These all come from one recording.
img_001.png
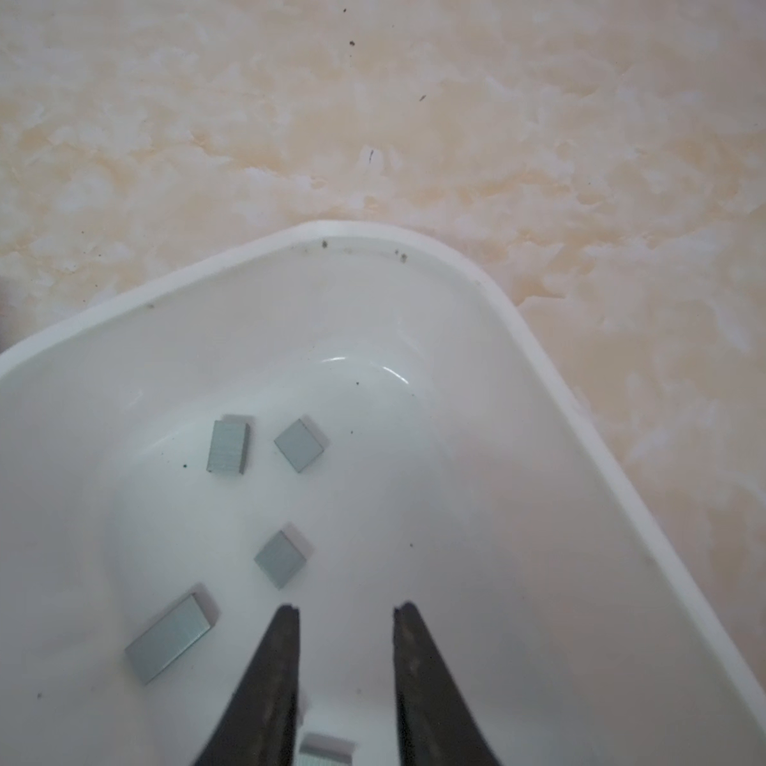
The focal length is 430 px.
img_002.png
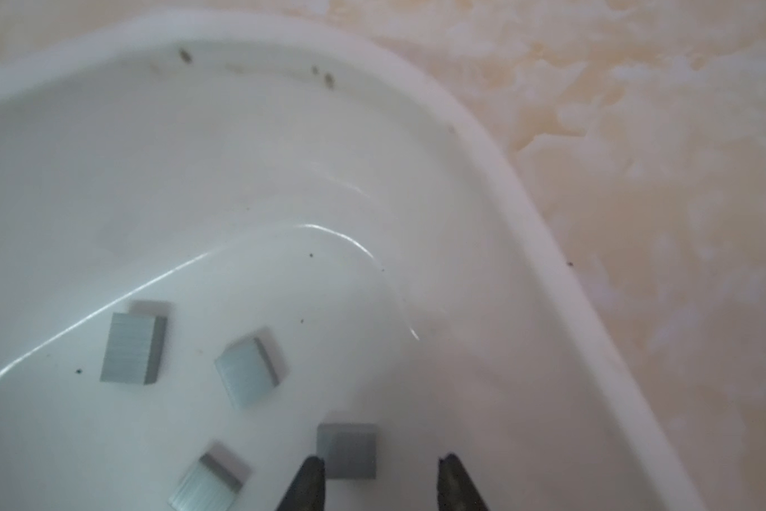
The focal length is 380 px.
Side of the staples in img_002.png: left.
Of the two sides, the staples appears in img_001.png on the left.
